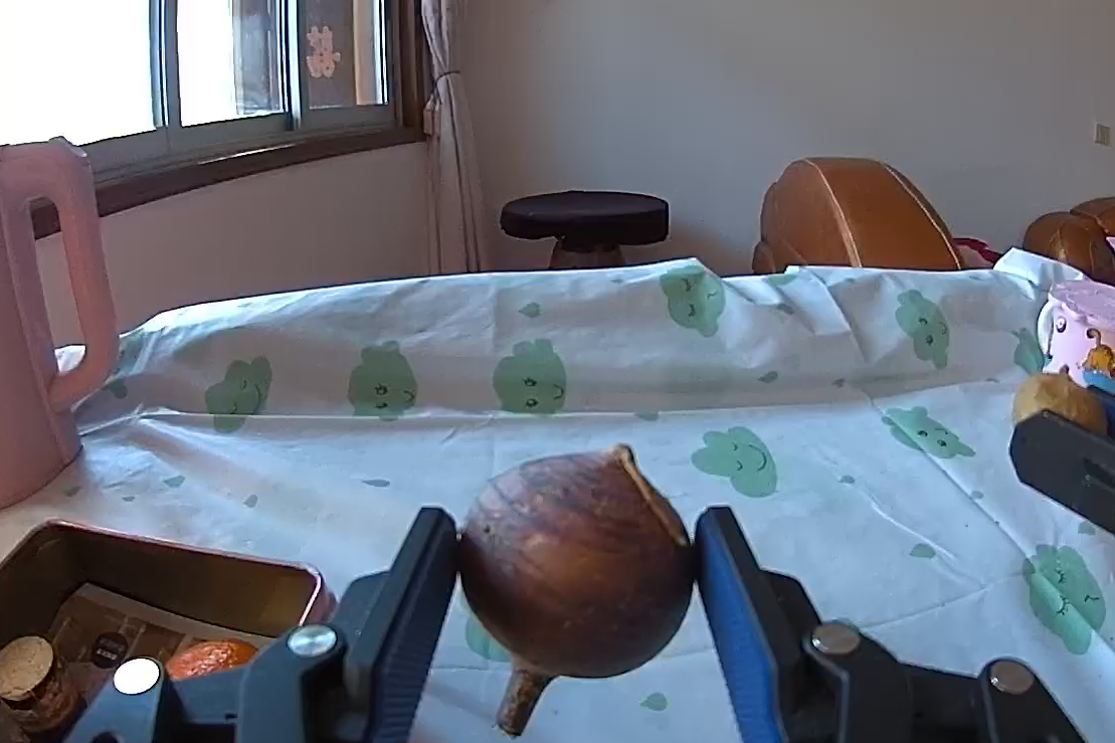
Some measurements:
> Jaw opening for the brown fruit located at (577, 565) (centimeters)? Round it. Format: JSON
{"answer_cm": 4}
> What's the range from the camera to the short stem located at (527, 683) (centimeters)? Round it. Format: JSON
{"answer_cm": 12}
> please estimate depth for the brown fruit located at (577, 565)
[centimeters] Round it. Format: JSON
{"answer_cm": 10}
